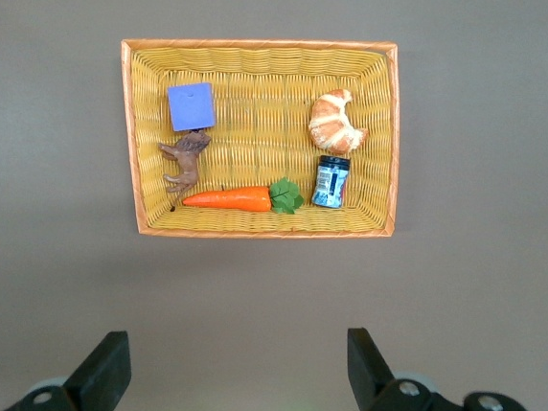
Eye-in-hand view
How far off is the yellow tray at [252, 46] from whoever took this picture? 51.9 cm.
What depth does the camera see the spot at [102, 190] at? 60.5 cm.
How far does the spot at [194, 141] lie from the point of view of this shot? 57.2 cm.
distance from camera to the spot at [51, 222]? 61.2 cm.
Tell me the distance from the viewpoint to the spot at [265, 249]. 63.3 cm.
